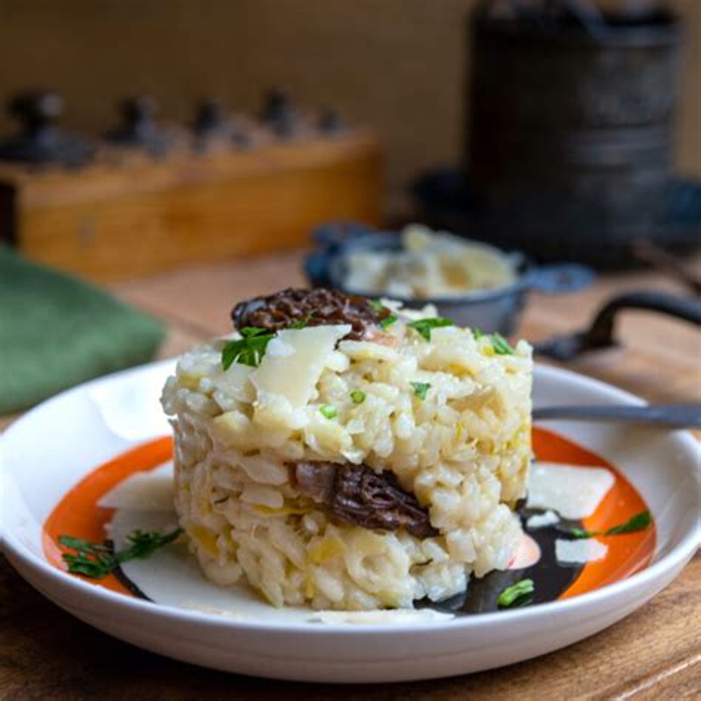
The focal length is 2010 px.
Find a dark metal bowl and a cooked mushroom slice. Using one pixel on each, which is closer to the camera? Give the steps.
Dark metal bowl: pixel (453, 306), depth: about 69.4 cm
Cooked mushroom slice: pixel (309, 311), depth: about 54.1 cm
Depths: 54.1 < 69.4
Closer to the camera: cooked mushroom slice
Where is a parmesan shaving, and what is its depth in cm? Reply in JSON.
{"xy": [568, 488], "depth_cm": 58.2}
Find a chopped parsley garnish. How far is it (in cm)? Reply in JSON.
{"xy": [107, 555], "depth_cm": 53.1}
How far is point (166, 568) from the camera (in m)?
0.527
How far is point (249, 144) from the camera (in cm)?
94.7
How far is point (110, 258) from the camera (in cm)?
89.1
